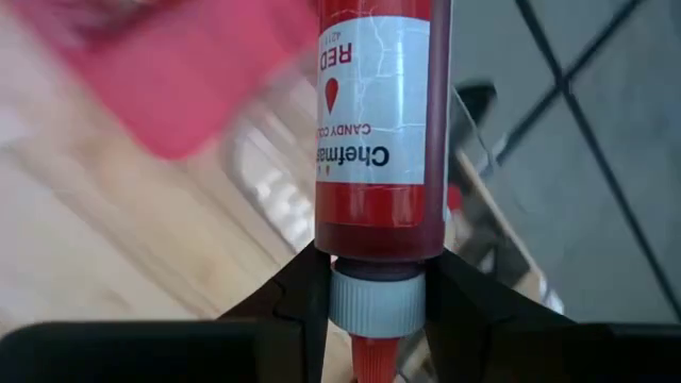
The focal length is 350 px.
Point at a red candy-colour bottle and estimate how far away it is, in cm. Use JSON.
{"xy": [380, 117], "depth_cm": 7.7}
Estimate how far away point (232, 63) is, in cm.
27.1
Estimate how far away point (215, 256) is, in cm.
27.2
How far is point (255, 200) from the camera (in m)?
0.284
